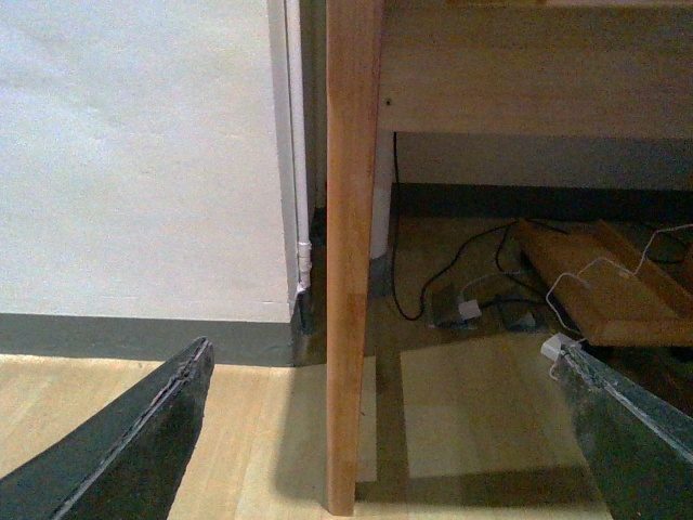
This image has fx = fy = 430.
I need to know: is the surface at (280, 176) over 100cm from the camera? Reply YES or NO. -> NO
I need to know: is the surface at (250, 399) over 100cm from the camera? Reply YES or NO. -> NO
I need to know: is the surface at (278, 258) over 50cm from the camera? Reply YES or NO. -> YES
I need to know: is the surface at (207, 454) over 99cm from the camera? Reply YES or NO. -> NO
